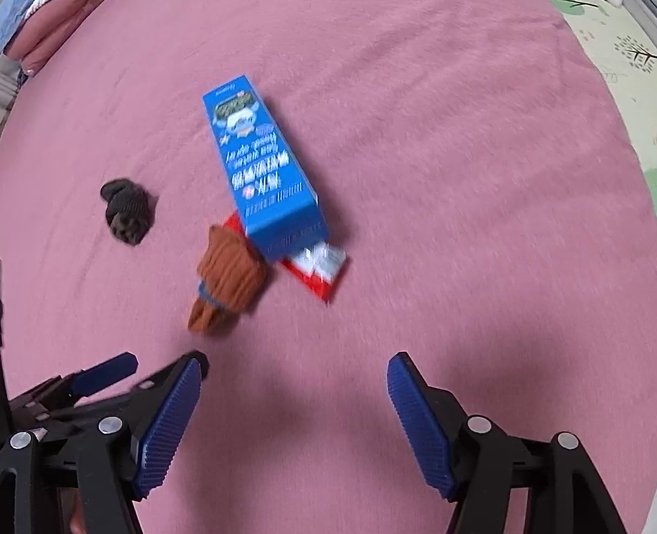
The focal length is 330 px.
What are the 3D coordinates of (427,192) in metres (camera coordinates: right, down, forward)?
(0.073, -0.053, 0.231)

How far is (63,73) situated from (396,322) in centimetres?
114.1

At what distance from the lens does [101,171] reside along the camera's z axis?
39.1 cm

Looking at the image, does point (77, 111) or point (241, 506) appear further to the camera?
point (77, 111)

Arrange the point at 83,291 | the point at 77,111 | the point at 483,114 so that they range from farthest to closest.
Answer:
the point at 77,111 → the point at 83,291 → the point at 483,114

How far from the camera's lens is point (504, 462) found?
62 millimetres

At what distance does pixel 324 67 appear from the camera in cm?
28.4

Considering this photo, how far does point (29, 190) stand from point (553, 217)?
0.93m

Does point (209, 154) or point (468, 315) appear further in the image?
point (209, 154)

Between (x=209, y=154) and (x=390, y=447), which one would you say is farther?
(x=209, y=154)

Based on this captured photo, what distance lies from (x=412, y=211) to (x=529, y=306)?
10.6cm

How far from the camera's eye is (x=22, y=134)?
0.70m

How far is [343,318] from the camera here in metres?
0.23

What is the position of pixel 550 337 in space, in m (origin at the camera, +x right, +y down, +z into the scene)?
(0.151, 0.046, 0.185)

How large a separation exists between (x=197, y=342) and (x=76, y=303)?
242mm

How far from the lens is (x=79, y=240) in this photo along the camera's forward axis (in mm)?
380

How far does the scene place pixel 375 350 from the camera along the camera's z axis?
22.3cm

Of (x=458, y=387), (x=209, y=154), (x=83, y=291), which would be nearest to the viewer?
(x=458, y=387)

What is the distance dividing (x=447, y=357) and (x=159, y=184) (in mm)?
331

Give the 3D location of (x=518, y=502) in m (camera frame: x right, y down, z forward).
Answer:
(0.141, 0.163, 0.165)

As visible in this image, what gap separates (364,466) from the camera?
0.21 metres

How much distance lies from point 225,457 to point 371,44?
0.40 m

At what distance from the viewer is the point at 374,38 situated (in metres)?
0.27
